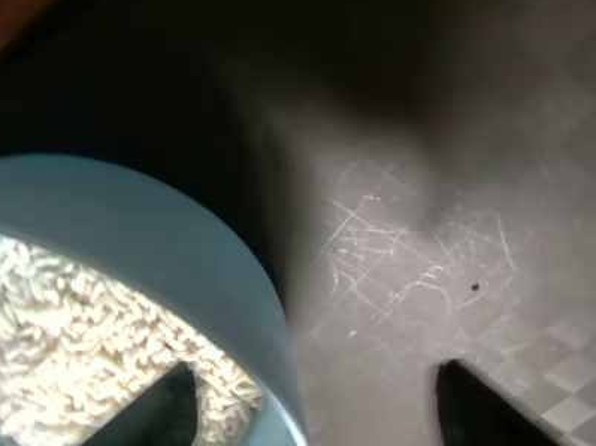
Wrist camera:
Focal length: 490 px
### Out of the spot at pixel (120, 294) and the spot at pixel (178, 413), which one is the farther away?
the spot at pixel (120, 294)

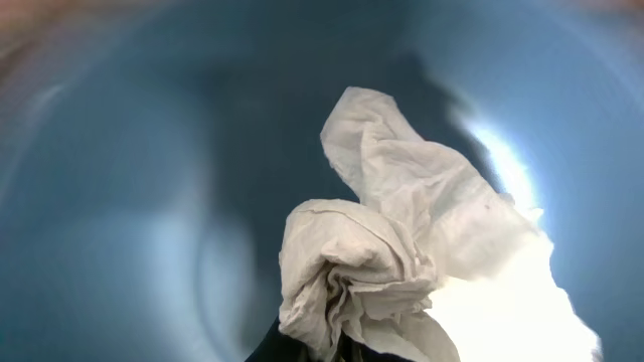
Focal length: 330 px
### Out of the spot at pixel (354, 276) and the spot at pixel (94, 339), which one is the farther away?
the spot at pixel (94, 339)

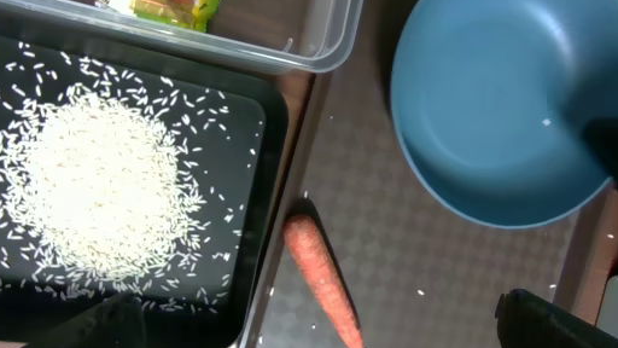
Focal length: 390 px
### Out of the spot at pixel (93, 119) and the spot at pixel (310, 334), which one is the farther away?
the spot at pixel (310, 334)

